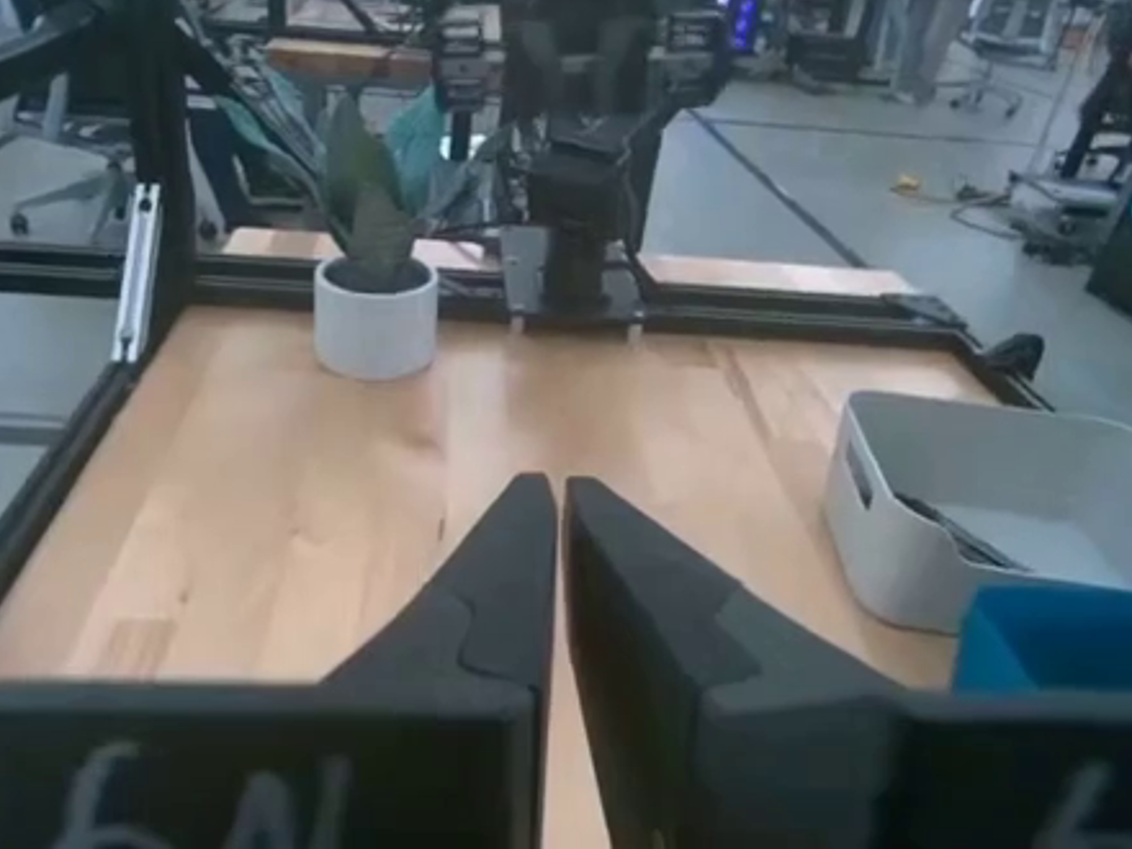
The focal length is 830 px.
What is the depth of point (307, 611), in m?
0.451
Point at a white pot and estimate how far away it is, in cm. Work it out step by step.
Pixel: (371, 325)
Edge pixels: (315, 319), (436, 319)
Apparent size = 436 - 315 = 121 px
Actual size ~ 9.7 cm
Depth = focal length * actual size / apparent size = 830 * 9.7 / 121 = 66.5 cm
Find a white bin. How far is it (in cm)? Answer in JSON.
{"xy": [1086, 513], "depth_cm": 55.5}
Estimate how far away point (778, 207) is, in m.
3.756
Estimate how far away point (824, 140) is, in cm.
497.1
